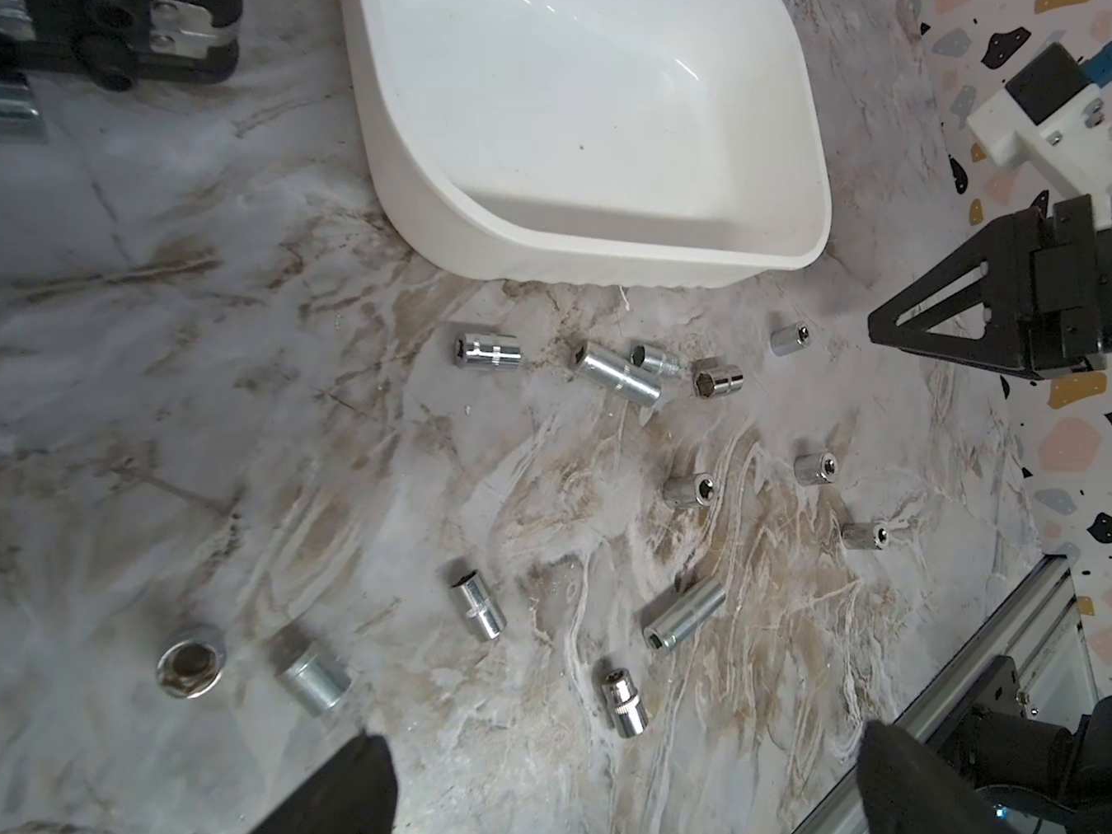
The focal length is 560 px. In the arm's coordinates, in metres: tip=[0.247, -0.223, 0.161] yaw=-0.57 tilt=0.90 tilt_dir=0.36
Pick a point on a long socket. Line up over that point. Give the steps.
Long socket: pixel (700, 600)
Going straight down, the gripper lands at: (391, 657)
Gap right in the picture ≈ 0.146 m
Gap up in the picture ≈ 0.015 m
Picture right, in the arm's axes = (cos(yaw), sin(yaw)) = (cos(-0.57), sin(-0.57)) = (0.842, -0.540)
Picture up, in the arm's axes = (-sin(yaw), cos(yaw)) = (0.540, 0.842)
Move = gap right × picture right + gap up × picture up = 0.146 × (0.842, -0.540) + 0.015 × (0.540, 0.842) = (0.131, -0.066) m
New position = tip + move = (0.247, -0.223) + (0.131, -0.066) = (0.378, -0.289) m
Length of the move = √(0.131² + (-0.066)²) = 0.147 m
Already lined up (within 0.02 m)? 0.147 ≥ 0.02, so no
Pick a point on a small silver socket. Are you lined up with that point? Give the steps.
Small silver socket: pixel (815, 470)
Going straight down, the gripper lands at: (391, 657)
Gap right in the picture ≈ 0.247 m
Gap up in the picture ≈ 0.088 m
Picture right, in the arm's axes = (cos(yaw), sin(yaw)) = (cos(-0.57), sin(-0.57)) = (0.842, -0.540)
Picture up, in the arm's axes = (-sin(yaw), cos(yaw)) = (0.540, 0.842)
Move = gap right × picture right + gap up × picture up = 0.247 × (0.842, -0.540) + 0.088 × (0.540, 0.842) = (0.255, -0.059) m
New position = tip + move = (0.247, -0.223) + (0.255, -0.059) = (0.502, -0.282) m
Length of the move = √(0.255² + (-0.059)²) = 0.262 m
Lined up (within 0.02 m)? 0.262 ≥ 0.02, so no
